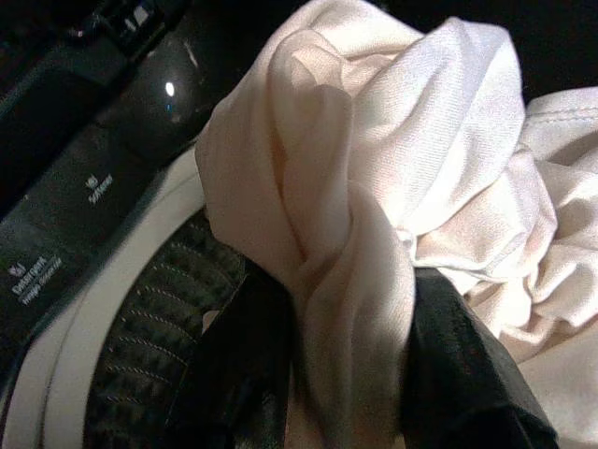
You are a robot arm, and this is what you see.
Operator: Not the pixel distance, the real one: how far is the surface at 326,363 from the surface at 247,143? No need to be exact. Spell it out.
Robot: fifty-two millimetres
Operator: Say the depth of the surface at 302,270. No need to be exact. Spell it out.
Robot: seventy-one millimetres
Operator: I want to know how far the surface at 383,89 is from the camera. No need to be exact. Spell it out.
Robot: seventy-five millimetres
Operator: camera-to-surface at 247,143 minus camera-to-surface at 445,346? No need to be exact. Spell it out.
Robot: twenty-nine millimetres
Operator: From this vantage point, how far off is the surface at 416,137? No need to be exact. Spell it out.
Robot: seventy-five millimetres
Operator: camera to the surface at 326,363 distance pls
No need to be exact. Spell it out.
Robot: sixty-five millimetres
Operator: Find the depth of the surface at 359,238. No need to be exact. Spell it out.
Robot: sixty-five millimetres
